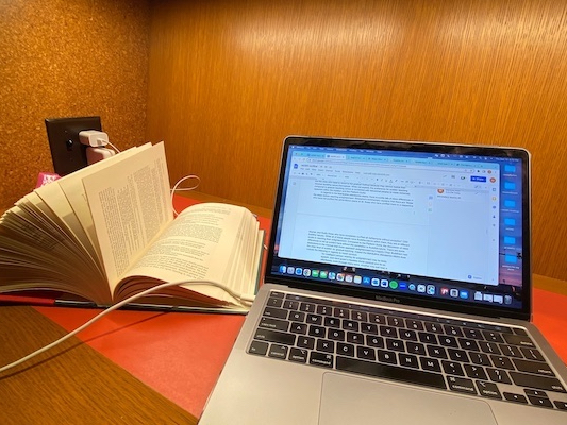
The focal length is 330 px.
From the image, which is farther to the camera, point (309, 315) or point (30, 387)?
point (309, 315)

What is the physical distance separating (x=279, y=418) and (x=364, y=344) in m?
0.14

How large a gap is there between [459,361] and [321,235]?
23 cm

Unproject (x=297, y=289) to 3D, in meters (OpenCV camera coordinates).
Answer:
(0.02, 0.11, 0.48)

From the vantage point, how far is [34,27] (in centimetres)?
79

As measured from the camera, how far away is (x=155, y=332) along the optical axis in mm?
407

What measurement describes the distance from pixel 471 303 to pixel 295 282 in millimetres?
240

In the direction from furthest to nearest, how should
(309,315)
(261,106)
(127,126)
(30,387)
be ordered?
(127,126)
(261,106)
(309,315)
(30,387)

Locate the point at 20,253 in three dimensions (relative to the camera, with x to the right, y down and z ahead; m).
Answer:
(-0.34, 0.05, 0.41)

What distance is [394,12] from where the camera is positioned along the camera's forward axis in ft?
2.50

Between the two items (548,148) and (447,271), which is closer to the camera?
(447,271)

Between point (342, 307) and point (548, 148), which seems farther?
point (548, 148)

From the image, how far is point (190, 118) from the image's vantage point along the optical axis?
1.07 meters

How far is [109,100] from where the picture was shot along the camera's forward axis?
1.04 metres

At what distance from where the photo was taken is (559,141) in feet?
2.20

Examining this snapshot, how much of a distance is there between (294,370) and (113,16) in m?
1.14

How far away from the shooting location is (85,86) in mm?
953

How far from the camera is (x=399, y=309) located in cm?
45

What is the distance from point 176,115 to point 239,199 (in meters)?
0.38

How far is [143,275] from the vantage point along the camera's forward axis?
42 centimetres

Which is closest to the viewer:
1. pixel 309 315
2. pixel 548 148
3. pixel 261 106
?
pixel 309 315

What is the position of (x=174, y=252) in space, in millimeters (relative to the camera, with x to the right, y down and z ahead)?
(-161, 59, 482)

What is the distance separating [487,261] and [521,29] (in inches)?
20.4
